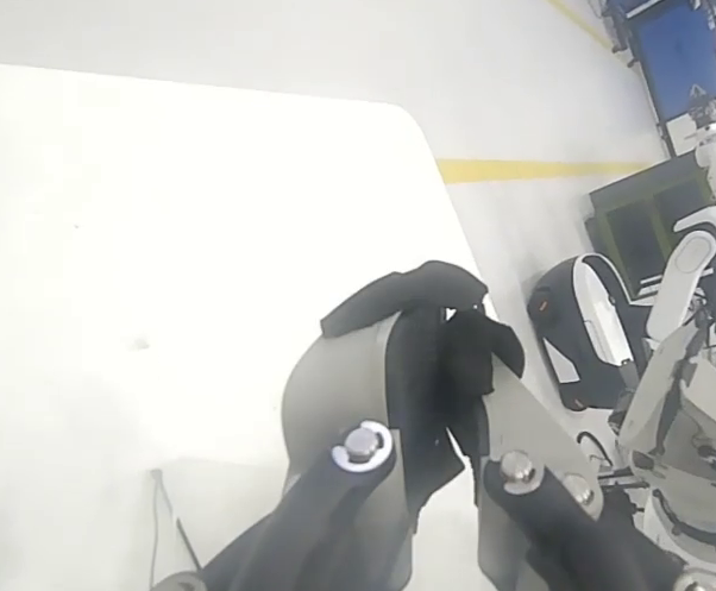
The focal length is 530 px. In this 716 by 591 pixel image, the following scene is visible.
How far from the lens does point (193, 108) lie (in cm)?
46.8

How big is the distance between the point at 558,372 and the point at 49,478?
7.465 feet

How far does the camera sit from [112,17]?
1.28 m

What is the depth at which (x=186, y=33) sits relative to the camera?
4.626 feet

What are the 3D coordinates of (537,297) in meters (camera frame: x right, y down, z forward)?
(0.845, 0.016, 2.327)

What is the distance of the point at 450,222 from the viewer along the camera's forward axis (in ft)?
2.32

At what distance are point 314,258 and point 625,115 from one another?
5.74 m

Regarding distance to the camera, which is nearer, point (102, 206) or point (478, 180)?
point (102, 206)

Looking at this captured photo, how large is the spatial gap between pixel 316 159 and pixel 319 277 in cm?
12.9

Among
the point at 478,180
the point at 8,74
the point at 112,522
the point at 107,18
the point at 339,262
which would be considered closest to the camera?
the point at 112,522

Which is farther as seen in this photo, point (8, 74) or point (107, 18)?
point (107, 18)

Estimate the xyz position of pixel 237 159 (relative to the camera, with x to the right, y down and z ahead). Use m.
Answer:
(-0.094, -0.112, 0.484)

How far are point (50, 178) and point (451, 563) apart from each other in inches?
18.09

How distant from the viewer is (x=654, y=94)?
5995mm

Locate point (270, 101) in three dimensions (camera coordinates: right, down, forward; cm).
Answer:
(-7.3, -17.9, 53.5)

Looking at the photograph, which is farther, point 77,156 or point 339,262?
point 339,262

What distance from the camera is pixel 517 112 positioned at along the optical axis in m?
2.95

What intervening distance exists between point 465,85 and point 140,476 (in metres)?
2.54

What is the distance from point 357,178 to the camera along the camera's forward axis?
59.5 cm

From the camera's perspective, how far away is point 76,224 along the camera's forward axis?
375 millimetres

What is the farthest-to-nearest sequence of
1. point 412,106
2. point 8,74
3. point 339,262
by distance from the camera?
point 412,106
point 339,262
point 8,74

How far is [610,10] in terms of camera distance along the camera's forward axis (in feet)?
19.13

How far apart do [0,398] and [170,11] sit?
4.318ft
